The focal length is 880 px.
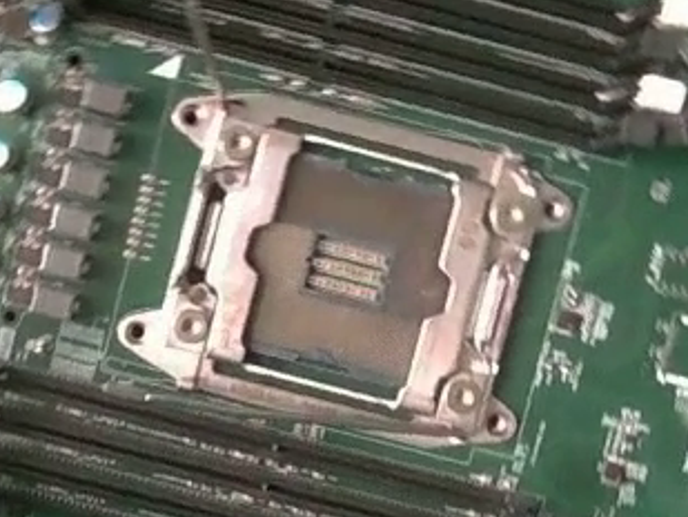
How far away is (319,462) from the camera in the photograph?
0.22m

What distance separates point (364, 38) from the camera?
22.6 cm

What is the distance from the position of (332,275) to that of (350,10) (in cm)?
6.7

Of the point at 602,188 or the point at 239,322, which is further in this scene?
the point at 602,188

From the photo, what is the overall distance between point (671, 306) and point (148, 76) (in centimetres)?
14.6

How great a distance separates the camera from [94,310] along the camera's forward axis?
21.6 centimetres

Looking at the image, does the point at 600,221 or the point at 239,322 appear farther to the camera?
the point at 600,221

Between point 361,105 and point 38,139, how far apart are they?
0.08 m

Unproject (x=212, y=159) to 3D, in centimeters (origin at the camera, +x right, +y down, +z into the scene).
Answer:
(-3.3, -2.5, 21.8)

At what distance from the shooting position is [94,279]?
21.6 centimetres

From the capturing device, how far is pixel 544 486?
23.4 centimetres

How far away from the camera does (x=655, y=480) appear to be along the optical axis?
0.24m

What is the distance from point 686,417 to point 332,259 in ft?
0.33

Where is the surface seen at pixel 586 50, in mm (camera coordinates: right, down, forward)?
(59, -51, 233)

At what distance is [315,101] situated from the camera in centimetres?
22.6

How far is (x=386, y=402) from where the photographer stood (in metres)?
0.22

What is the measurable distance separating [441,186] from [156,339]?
81 mm

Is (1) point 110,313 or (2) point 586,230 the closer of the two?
(1) point 110,313

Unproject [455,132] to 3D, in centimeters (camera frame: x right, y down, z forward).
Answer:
(2.7, -3.2, 23.2)

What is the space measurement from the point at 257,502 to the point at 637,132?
12.7 cm

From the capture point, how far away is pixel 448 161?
0.23m
